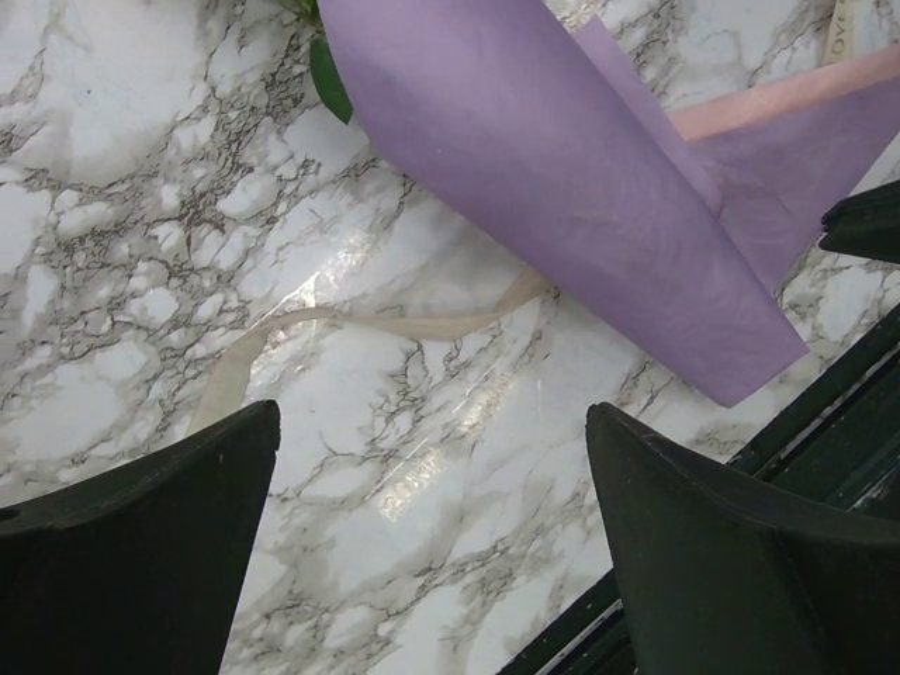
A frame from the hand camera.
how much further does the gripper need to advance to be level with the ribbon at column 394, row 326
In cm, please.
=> 16.3 cm forward.
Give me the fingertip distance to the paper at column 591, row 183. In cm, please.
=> Around 19.3 cm, I'd say.
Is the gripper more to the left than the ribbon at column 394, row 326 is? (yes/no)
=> No.
